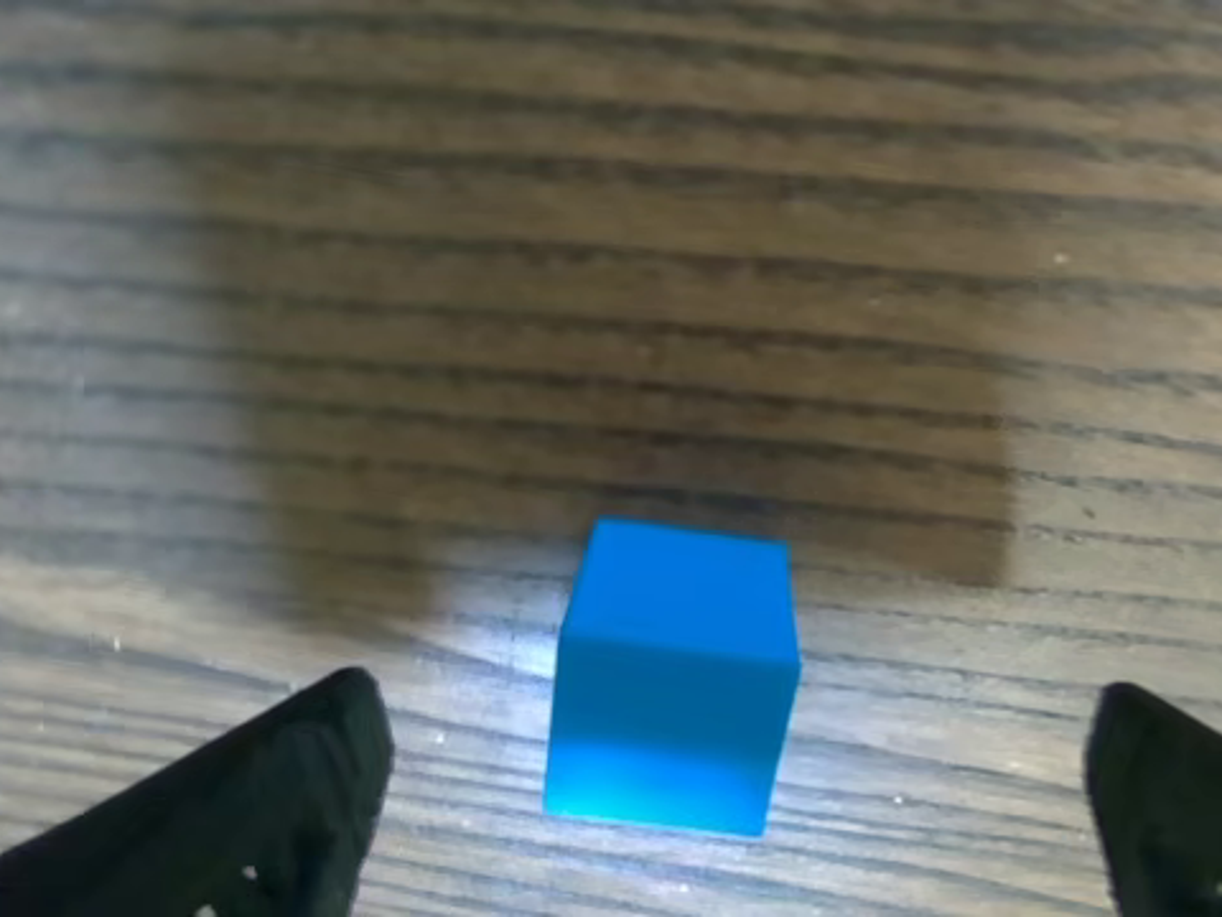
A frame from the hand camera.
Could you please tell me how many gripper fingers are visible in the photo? Two gripper fingers are visible.
Does the blue cube at pixel (x=673, y=673) measure less than 0.01 m from side to side? Answer yes or no. No
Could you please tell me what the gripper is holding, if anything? Nothing at the moment.
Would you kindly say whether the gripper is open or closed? The gripper is open.
